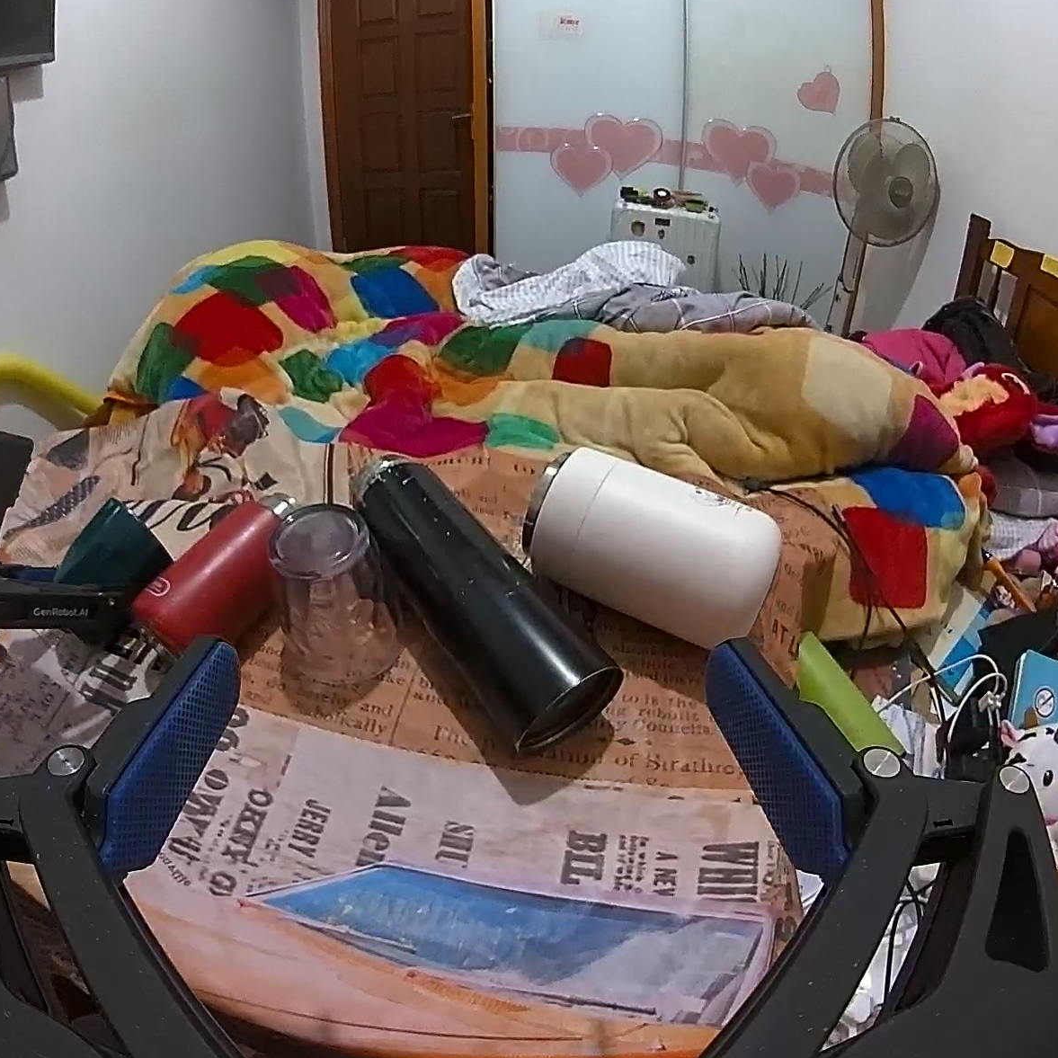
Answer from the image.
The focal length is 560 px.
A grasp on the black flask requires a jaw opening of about 0.059 m.
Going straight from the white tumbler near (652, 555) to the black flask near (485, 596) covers 0.089 m.
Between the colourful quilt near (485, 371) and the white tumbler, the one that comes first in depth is the white tumbler.
